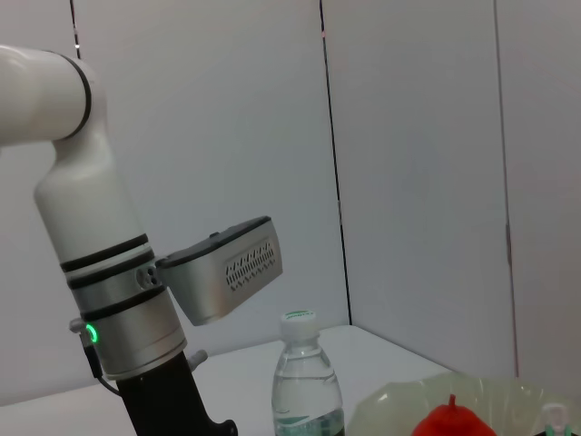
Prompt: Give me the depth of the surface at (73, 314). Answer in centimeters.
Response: Roughly 84.0 centimeters from the viewpoint.

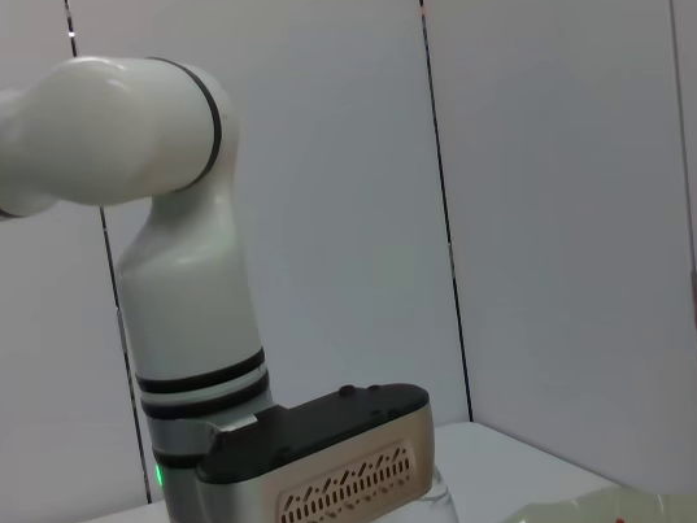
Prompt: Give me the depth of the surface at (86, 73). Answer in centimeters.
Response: Roughly 32.1 centimeters from the viewpoint.

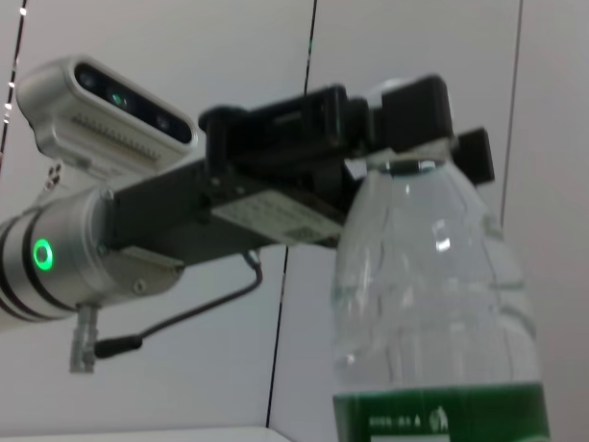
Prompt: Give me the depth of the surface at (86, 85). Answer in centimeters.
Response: Roughly 26.0 centimeters from the viewpoint.

